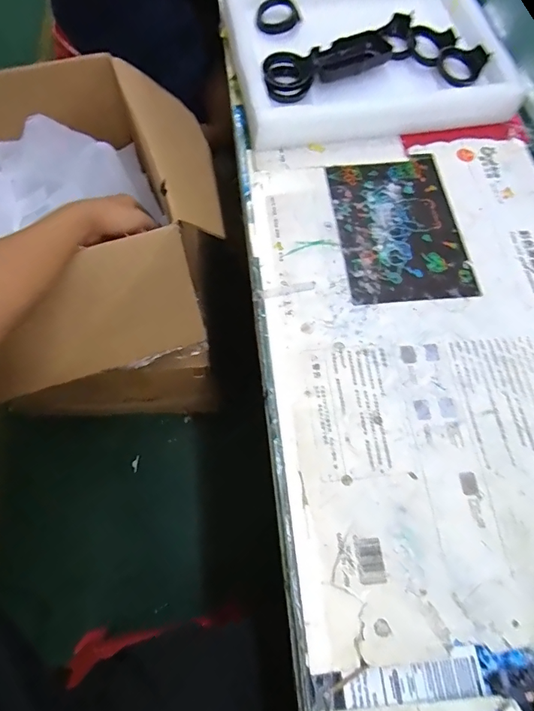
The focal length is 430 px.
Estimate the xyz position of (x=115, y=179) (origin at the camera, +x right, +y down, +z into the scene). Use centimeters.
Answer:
(-27.0, -31.3, 75.1)

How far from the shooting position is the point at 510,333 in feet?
1.528

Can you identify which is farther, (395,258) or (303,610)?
(395,258)

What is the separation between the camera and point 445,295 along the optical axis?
48.3cm

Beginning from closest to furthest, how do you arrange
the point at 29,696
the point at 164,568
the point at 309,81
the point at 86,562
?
1. the point at 29,696
2. the point at 309,81
3. the point at 86,562
4. the point at 164,568

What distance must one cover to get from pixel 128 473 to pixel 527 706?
3.158ft

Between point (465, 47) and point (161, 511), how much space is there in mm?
1137

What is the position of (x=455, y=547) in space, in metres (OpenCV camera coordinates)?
(0.165, 0.168, 0.381)

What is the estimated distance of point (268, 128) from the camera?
0.532 meters

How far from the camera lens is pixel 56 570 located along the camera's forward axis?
0.855m

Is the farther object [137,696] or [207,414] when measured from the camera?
[207,414]

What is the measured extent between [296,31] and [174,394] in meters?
0.738

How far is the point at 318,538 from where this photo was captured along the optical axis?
37.9 cm

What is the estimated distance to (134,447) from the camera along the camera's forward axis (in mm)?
1131

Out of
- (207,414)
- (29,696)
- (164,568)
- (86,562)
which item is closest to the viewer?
(29,696)

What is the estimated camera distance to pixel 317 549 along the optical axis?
0.375m

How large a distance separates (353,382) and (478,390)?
12.7 centimetres

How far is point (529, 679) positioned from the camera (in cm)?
34.5

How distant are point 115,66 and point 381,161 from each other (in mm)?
479

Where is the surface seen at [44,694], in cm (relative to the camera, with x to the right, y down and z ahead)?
(-21.6, 33.0, 41.3)

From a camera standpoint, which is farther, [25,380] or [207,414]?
[207,414]

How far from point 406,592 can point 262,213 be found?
414mm

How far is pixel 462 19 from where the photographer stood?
653mm
